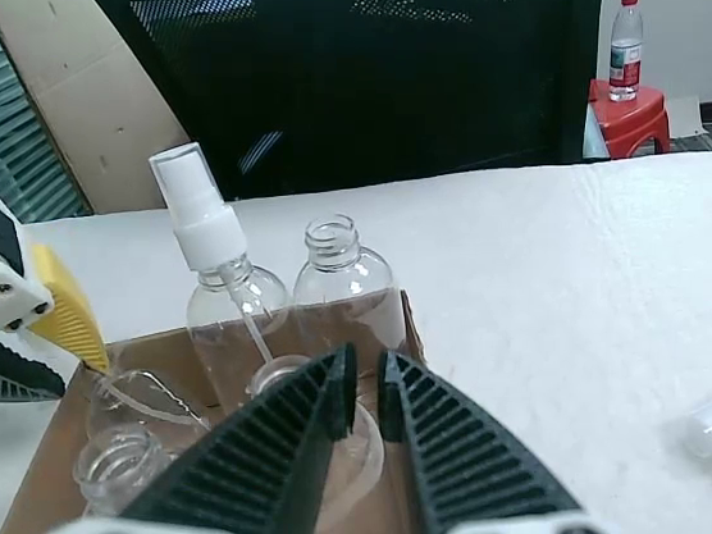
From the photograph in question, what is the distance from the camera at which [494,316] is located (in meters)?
0.344

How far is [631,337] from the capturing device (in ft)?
1.023

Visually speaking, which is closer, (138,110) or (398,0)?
(398,0)

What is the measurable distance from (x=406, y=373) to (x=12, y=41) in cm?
140.5

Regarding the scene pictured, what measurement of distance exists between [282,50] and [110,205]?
114.0 centimetres

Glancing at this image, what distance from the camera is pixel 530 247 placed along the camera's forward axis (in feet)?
1.300

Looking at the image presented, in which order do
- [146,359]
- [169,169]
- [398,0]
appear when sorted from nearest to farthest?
[169,169], [146,359], [398,0]

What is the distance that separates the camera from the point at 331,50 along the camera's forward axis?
1.952 feet

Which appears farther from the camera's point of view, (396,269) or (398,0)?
(398,0)

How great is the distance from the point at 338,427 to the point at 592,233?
0.324 m

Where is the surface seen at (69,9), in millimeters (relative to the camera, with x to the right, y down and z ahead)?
(-668, -602, 1401)

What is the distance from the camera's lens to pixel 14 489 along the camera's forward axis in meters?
0.301

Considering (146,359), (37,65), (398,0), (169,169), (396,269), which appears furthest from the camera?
(37,65)

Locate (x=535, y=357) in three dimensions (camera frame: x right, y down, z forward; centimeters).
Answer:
(9.9, 5.0, 31.1)

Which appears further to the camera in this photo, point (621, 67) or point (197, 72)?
point (621, 67)

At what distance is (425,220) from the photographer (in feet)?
1.473

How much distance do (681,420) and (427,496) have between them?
22.6cm

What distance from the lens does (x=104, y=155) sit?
61.55 inches

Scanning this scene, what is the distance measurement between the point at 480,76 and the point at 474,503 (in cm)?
58.9

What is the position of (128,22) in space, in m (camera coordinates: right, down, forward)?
(-0.225, -0.243, 0.594)

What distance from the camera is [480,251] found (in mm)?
402

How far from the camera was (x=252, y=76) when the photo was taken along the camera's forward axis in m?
0.628

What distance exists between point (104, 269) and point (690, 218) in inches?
17.44
